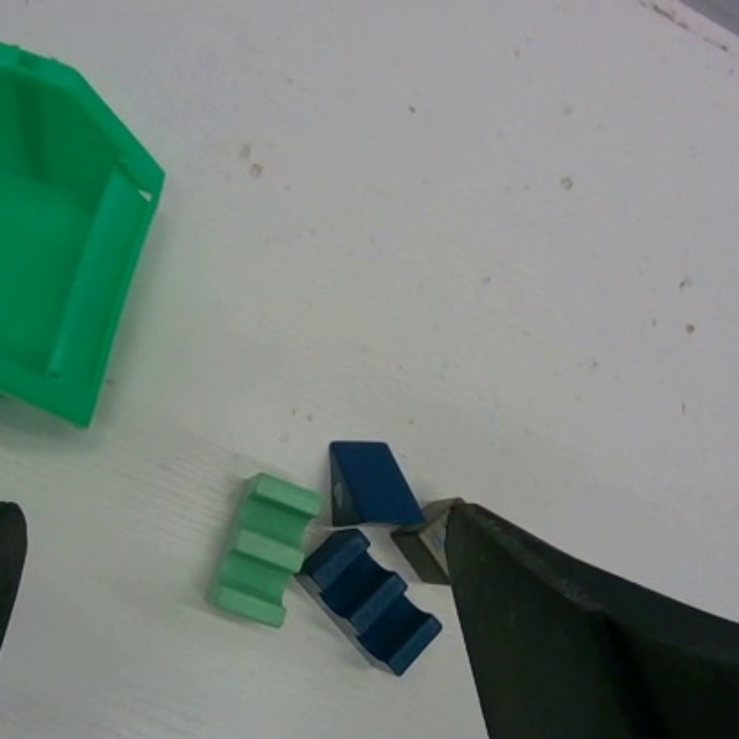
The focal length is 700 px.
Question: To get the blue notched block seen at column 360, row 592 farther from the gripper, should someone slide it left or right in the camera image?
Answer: right

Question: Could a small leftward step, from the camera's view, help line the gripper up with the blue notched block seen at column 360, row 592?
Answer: no

